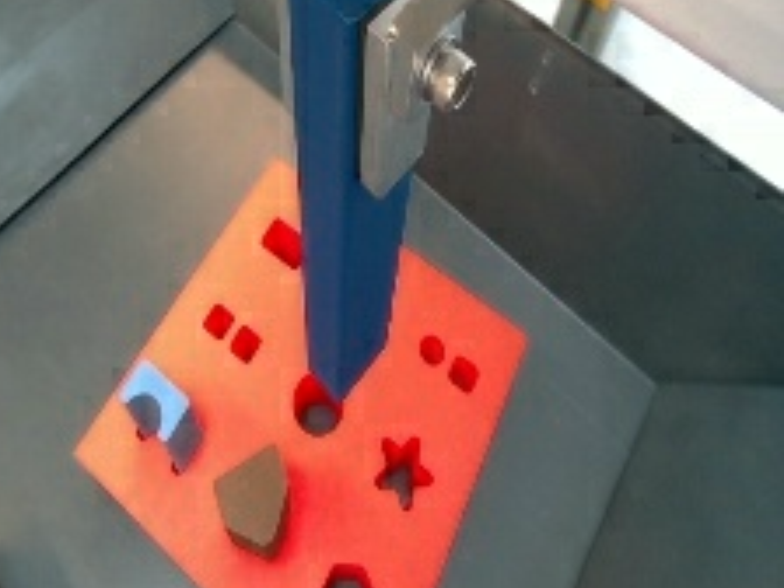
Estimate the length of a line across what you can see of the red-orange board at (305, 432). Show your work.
Physical size ≈ 23.0 cm
Endpoints: (155, 330), (453, 533)
Size in pixels = sqrt((453 - 155)^2 + (533 - 330)^2) = 361 px
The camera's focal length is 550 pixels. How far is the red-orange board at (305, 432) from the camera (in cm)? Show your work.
Depth = focal length * physical size / size in pixels = 550 * 23.0 / 361 = 35.0 cm
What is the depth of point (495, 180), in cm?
46.4
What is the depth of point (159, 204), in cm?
50.6
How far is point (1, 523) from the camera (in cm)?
39.0
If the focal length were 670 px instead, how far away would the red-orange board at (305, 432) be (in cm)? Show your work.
Depth = focal length * physical size / size in pixels = 670 * 23.0 / 361 = 42.7 cm
